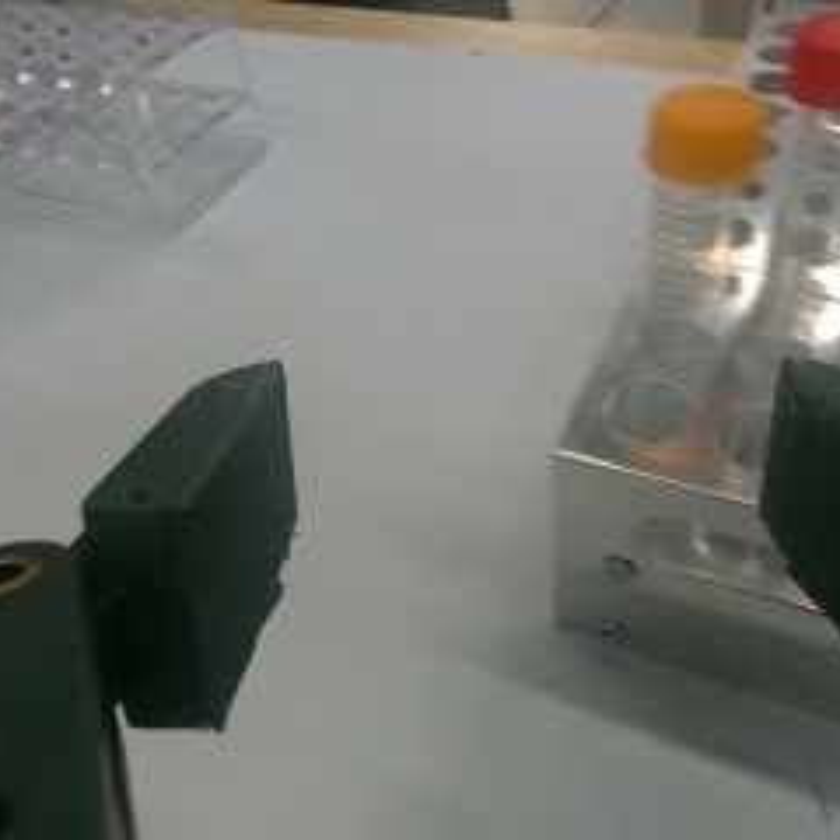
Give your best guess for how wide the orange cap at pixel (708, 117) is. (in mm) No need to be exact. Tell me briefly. The width of the orange cap at pixel (708, 117) is 19 millimeters.
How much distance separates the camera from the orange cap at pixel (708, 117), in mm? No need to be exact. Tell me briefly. Measured from the camera, the orange cap at pixel (708, 117) is 134 millimeters away.
